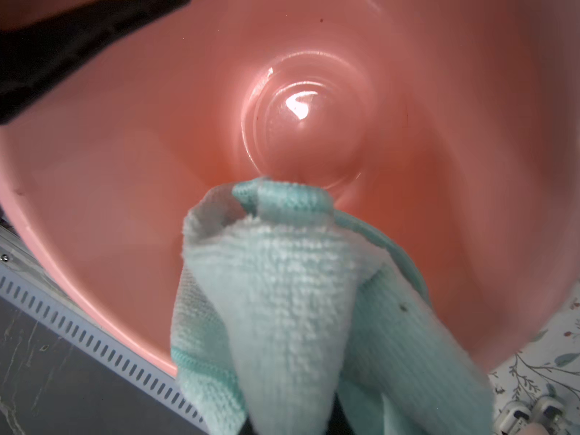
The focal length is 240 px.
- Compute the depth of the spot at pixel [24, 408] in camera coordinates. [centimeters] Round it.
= 36
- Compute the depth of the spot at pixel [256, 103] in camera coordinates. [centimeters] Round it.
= 21
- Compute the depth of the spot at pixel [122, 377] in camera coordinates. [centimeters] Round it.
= 34
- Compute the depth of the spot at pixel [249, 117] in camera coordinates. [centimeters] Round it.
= 21
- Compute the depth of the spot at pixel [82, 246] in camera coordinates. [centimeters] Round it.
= 13
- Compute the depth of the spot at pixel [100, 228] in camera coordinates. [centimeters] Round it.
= 14
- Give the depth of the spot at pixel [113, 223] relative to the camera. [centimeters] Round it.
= 14
